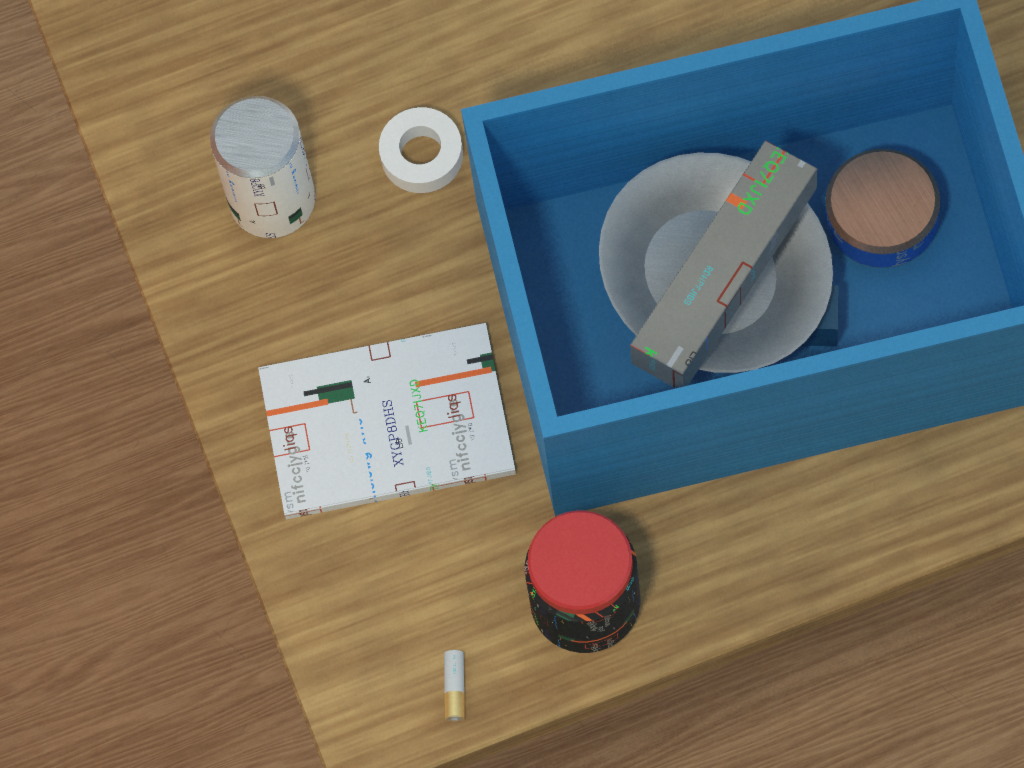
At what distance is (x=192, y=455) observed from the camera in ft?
12.71

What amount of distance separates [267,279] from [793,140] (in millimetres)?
411

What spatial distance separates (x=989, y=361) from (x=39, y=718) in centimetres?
110.9

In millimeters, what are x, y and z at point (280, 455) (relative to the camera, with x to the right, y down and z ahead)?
(-171, 53, 3159)

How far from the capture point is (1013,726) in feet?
12.26

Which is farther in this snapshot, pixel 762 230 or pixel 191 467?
pixel 191 467

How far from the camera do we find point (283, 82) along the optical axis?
3.28 meters

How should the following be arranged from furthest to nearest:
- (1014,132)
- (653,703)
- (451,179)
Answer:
(653,703), (451,179), (1014,132)

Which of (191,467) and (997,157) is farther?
(191,467)

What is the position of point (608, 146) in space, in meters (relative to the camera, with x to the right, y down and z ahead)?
(0.071, -0.176, 3.164)

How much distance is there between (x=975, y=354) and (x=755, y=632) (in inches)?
10.32

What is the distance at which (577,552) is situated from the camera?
3.02 meters

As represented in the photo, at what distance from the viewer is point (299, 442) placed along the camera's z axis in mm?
3162

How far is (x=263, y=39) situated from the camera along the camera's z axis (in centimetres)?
329.4

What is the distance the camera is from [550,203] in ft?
10.59

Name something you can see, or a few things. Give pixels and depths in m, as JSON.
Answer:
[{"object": "box", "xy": [724, 266], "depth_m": 3.080}, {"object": "can", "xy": [882, 208], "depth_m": 3.173}]

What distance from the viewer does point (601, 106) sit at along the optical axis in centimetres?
309.6

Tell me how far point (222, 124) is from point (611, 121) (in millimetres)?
285
